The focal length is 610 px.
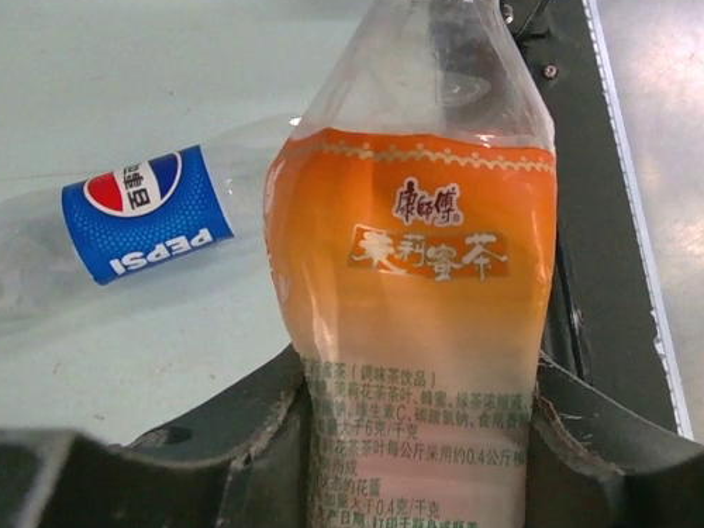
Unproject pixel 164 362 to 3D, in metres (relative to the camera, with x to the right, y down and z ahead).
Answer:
(-0.107, 0.057, 0.366)

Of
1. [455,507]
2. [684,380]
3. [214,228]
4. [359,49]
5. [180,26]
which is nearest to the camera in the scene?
[455,507]

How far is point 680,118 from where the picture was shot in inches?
17.12

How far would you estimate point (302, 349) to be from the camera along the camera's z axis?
98mm

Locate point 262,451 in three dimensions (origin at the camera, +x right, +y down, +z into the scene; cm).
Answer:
(-1.1, 2.3, 7.6)

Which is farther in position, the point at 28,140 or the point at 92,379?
the point at 28,140

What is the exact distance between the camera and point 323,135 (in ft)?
0.325

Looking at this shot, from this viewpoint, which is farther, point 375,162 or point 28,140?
point 28,140

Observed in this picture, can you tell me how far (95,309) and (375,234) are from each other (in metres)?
0.320

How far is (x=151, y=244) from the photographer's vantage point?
0.340m

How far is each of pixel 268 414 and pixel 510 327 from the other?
0.122ft

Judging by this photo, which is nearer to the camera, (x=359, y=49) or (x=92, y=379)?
(x=359, y=49)

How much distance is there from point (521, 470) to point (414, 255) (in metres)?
0.038

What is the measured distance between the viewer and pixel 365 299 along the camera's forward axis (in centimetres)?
9.2

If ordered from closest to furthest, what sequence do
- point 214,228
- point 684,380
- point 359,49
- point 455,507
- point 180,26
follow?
point 455,507 < point 359,49 < point 214,228 < point 684,380 < point 180,26

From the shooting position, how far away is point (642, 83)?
0.442m

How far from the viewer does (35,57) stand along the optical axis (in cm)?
41.8

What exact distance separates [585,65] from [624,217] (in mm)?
125

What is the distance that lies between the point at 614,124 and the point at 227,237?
28.8 cm

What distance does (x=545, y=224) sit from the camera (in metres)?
0.092

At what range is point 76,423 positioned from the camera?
1.162ft

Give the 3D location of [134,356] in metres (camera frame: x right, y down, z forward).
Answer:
(-0.123, 0.053, 0.366)

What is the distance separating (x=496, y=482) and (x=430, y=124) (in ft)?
0.185
